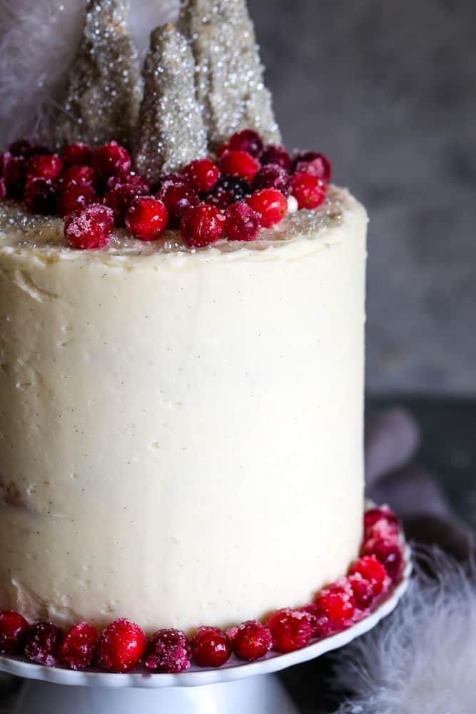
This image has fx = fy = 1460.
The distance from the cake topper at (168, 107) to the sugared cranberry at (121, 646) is 0.189 m.
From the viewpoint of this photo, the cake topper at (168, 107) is 0.518 m away.
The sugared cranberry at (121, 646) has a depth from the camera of 0.485 m.
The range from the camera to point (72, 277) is 0.469 m.
